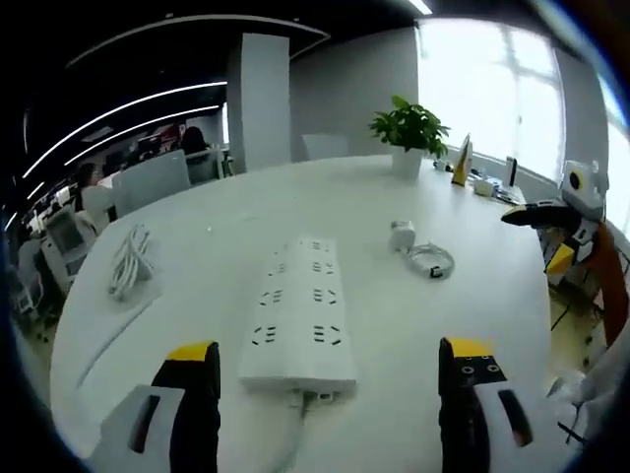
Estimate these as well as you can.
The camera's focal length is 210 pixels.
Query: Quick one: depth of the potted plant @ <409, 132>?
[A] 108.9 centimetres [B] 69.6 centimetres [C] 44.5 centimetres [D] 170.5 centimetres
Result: [B] 69.6 centimetres
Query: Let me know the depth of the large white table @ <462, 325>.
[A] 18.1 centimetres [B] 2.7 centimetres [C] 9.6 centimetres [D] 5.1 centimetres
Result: [A] 18.1 centimetres
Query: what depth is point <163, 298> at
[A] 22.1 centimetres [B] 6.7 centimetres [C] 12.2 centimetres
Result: [A] 22.1 centimetres
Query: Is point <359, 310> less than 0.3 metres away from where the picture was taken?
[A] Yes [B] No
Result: [A] Yes
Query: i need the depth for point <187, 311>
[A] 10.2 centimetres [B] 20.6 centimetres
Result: [B] 20.6 centimetres
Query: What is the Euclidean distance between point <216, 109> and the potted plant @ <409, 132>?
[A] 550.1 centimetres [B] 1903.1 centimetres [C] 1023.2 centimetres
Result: [A] 550.1 centimetres
